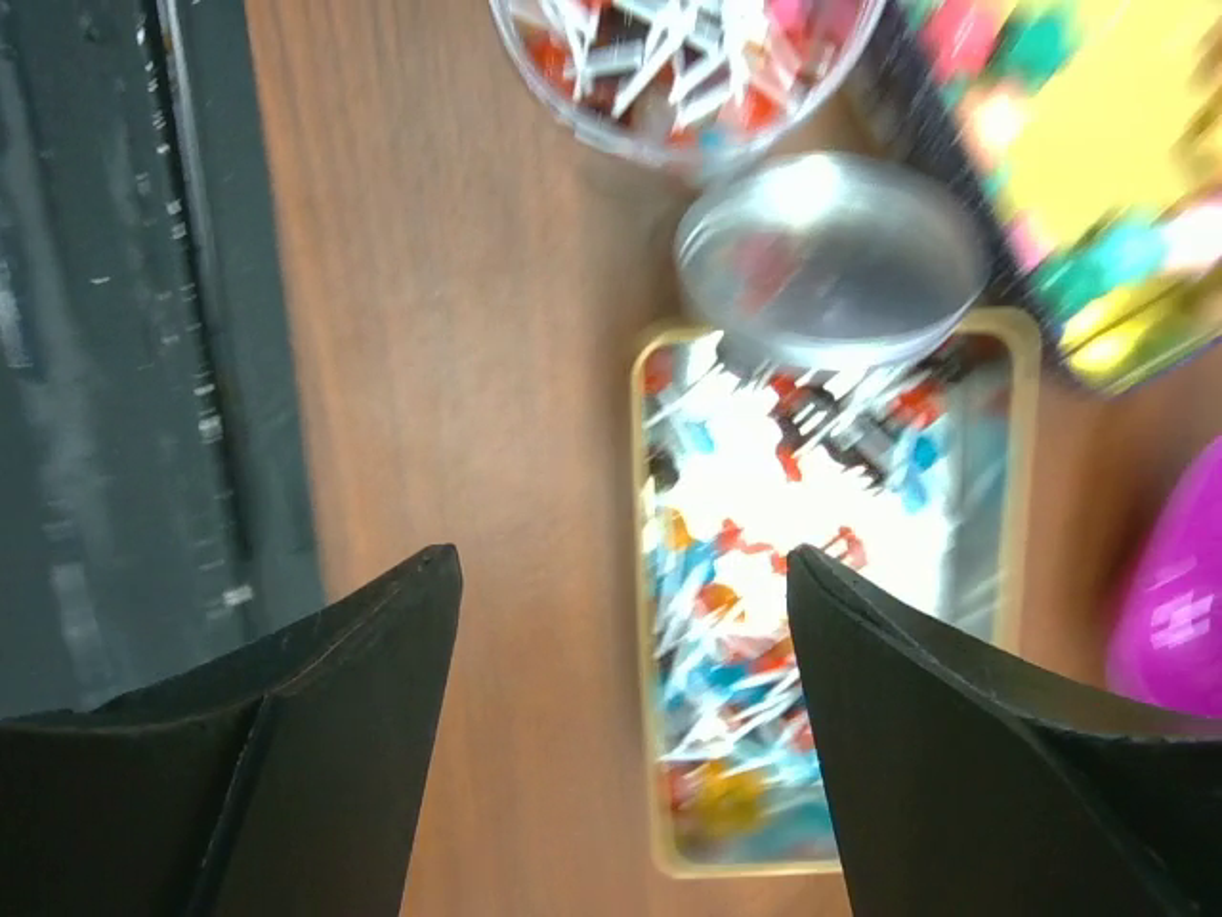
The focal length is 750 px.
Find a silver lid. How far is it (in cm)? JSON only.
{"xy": [829, 258], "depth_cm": 21.3}
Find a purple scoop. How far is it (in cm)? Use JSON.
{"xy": [1165, 654], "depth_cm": 27.0}
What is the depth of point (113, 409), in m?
0.266
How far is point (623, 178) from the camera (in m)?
0.249
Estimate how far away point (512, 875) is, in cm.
32.5
